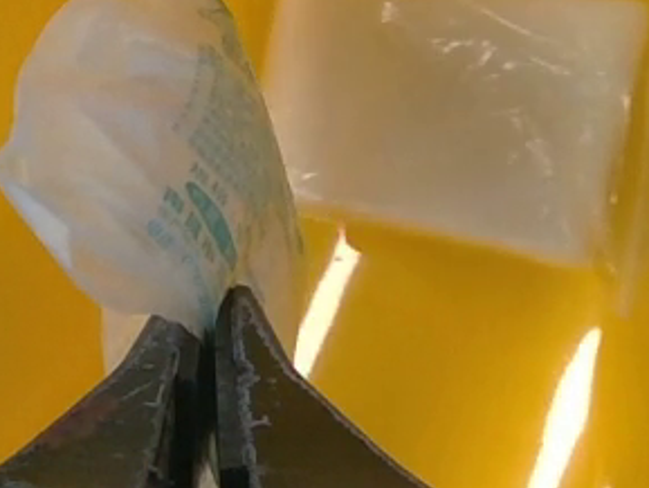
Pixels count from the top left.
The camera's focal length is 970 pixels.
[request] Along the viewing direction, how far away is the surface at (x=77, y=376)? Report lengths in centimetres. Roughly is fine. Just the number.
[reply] 24
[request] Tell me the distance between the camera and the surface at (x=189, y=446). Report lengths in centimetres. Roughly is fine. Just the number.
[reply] 9
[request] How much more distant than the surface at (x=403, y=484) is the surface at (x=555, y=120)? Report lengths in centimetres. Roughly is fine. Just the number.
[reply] 16
